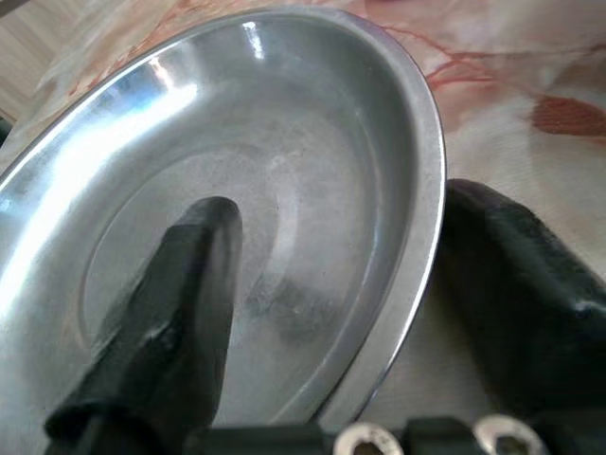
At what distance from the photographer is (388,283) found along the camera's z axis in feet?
0.248

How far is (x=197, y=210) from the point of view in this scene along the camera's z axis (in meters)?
0.093

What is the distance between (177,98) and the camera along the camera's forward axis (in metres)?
0.191

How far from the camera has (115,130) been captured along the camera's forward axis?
192 millimetres

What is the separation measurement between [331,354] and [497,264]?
4.2 centimetres

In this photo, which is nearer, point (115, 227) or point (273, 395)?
point (273, 395)

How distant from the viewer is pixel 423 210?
0.078 m

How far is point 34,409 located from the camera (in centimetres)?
12.9

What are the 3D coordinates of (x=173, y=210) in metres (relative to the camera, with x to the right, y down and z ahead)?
(-0.055, -0.006, 0.163)

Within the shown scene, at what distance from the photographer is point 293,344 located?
0.335ft

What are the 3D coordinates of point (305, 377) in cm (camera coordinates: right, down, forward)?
(0.1, 3.7, 9.2)

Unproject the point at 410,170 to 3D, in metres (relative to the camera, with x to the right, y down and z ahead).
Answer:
(0.025, -0.013, 0.090)

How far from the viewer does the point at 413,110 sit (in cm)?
9.4

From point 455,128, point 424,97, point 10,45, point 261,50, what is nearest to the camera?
point 424,97

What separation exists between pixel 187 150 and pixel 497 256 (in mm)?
151

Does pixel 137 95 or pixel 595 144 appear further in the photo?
pixel 137 95

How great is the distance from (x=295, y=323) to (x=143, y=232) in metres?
0.094

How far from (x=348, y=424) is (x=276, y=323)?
0.156 feet

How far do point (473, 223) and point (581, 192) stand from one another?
42 millimetres

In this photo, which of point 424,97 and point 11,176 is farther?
point 11,176

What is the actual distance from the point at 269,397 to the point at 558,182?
0.302 feet

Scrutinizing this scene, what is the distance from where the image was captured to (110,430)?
6.2 cm

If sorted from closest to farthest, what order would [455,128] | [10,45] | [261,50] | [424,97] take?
[424,97], [455,128], [261,50], [10,45]
